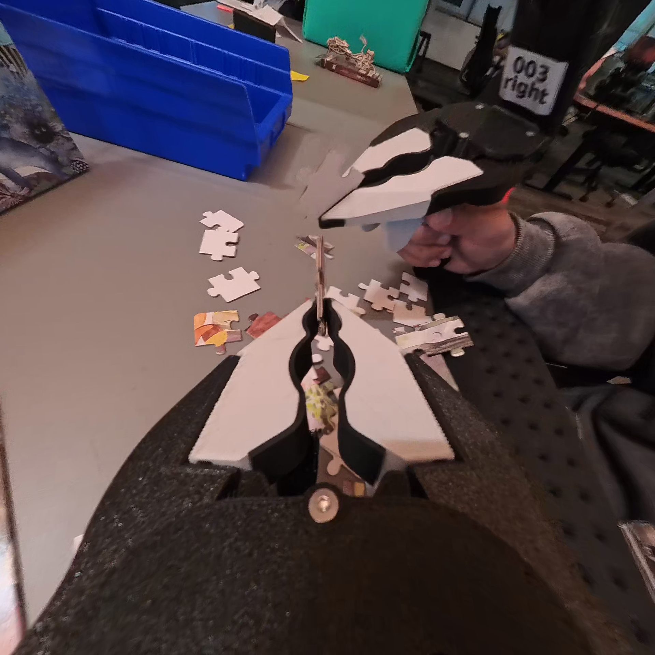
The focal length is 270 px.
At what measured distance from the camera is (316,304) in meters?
0.128

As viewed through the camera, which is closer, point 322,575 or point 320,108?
point 322,575

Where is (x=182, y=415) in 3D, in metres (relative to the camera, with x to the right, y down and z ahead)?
(-0.039, 0.023, 0.073)

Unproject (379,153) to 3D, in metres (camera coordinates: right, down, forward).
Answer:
(0.034, -0.112, 0.177)

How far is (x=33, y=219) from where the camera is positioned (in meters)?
0.243

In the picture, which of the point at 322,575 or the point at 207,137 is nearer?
the point at 322,575

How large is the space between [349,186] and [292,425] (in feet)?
0.465

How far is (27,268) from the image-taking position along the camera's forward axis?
0.703 ft

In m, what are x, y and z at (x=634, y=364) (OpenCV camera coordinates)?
(0.325, 0.039, 0.291)

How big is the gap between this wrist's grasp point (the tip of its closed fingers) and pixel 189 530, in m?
0.118

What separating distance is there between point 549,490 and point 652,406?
18.4cm

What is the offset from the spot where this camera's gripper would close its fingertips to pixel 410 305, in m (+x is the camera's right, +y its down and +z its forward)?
(0.085, -0.008, 0.130)

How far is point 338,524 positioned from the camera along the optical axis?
50 millimetres

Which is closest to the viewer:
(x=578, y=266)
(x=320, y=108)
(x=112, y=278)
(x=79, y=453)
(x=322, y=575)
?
(x=322, y=575)

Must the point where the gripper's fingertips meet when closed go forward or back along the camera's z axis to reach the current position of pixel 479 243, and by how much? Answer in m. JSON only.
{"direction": "forward", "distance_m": 0.082}

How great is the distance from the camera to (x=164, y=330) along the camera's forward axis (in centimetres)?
20.9

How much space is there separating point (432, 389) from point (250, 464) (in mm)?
54

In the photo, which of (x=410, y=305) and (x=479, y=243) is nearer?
(x=479, y=243)

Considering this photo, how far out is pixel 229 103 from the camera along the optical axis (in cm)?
28.4

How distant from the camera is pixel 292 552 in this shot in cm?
4.5

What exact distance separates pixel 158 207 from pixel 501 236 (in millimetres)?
331

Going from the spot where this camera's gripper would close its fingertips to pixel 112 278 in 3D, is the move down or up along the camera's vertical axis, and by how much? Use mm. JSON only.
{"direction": "up", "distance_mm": 25}

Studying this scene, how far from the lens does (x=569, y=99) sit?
16.9cm

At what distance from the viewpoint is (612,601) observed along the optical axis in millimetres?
152

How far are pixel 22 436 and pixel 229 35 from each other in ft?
1.756

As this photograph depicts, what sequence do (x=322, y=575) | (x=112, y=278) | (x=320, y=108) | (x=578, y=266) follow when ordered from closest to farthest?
(x=322, y=575)
(x=112, y=278)
(x=578, y=266)
(x=320, y=108)

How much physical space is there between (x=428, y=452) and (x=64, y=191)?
1.266 ft
